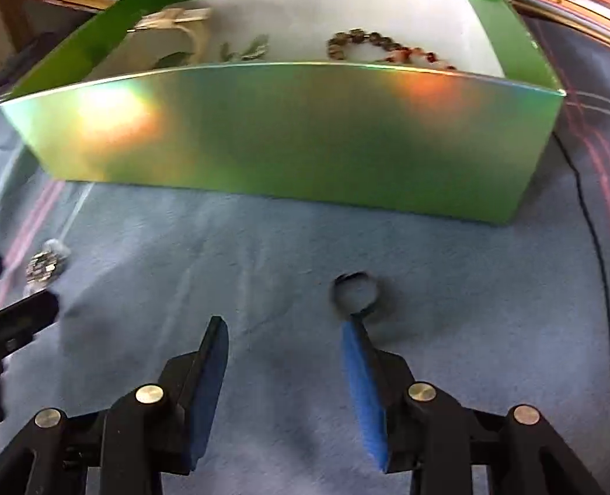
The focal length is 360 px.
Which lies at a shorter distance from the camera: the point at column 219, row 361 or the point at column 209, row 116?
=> the point at column 219, row 361
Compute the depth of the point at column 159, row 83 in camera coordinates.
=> 0.118 meters
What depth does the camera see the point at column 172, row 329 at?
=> 0.139 meters
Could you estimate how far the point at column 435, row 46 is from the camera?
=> 0.230 meters
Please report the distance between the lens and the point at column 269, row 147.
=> 0.138 meters
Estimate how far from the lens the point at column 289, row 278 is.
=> 0.146 meters
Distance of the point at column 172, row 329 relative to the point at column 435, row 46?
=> 0.259 meters
